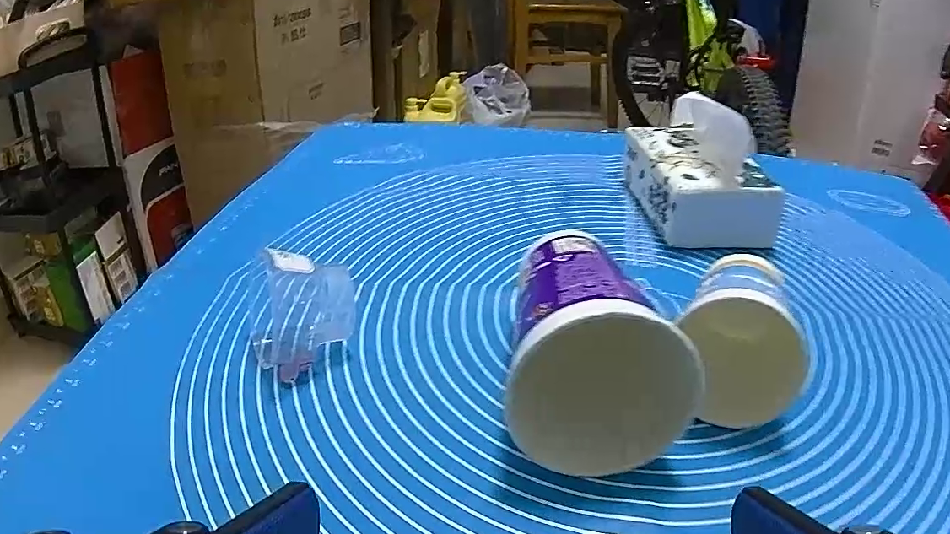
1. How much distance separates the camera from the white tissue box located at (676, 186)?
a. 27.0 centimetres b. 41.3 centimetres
b
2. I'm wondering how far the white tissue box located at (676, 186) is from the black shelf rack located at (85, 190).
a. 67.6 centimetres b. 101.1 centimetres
b
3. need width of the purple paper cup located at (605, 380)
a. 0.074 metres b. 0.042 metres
a
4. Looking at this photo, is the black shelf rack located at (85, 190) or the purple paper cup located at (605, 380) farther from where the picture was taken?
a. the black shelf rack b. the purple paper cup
a
